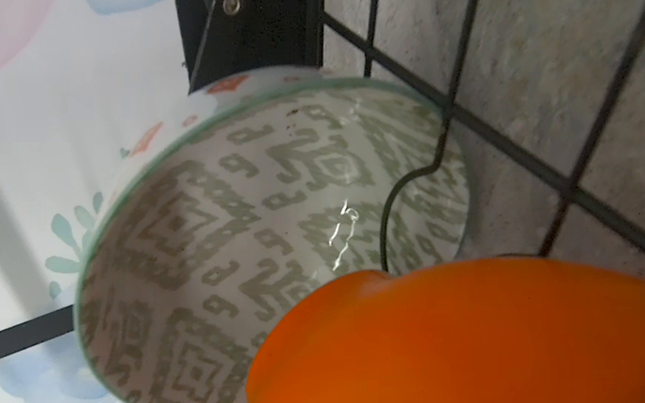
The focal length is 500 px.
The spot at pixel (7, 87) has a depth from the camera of 22.3 cm.
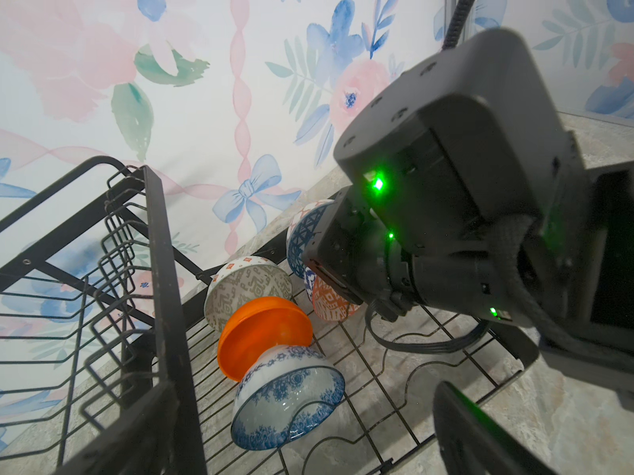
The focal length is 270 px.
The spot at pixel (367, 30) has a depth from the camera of 47.0 cm.
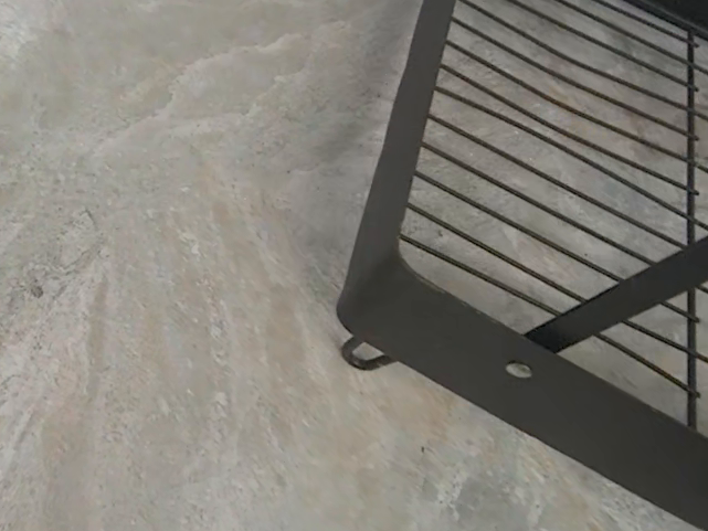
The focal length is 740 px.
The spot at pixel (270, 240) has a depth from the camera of 33.1 cm.
